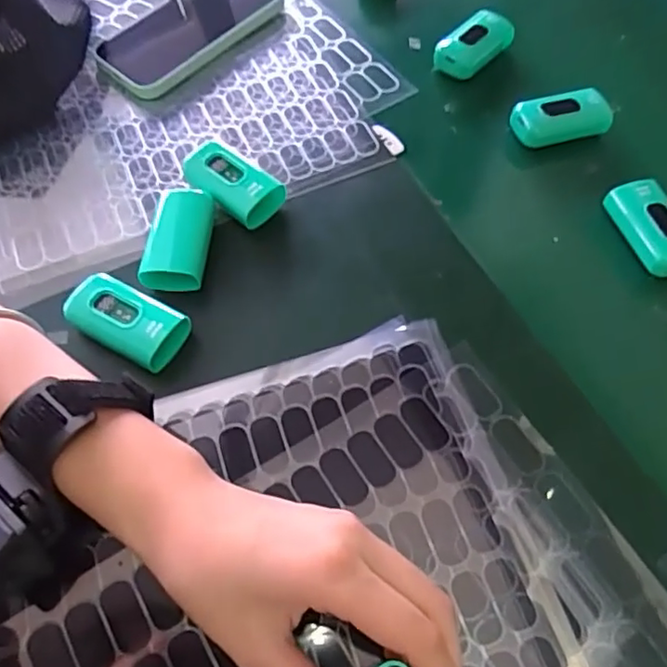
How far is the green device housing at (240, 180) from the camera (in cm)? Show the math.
Opposite edges: (192, 151), (275, 214)
True span ≈ 6.8 cm
Span in pixels = √((275 − 192)² + (214 − 151)²) = 104 px
Focal length ≈ 600 px
Distance from the camera = focal length × true span / span in pixels = 600 × 6.8 / 104 = 39.2 cm
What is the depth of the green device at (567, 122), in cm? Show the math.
Opposite edges: (511, 129), (610, 107)
True span ≈ 7.5 cm
Span in pixels = √((610 − 511)² + (129 − 107)²) = 101 px
Distance from the camera = focal length × true span / span in pixels = 600 × 7.5 / 101 = 44.6 cm
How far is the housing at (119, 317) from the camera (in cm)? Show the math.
Opposite edges: (72, 291), (179, 351)
True span ≈ 7.0 cm
Span in pixels = √((179 − 72)² + (351 − 291)²) = 123 px
Distance from the camera = focal length × true span / span in pixels = 600 × 7.0 / 123 = 34.1 cm
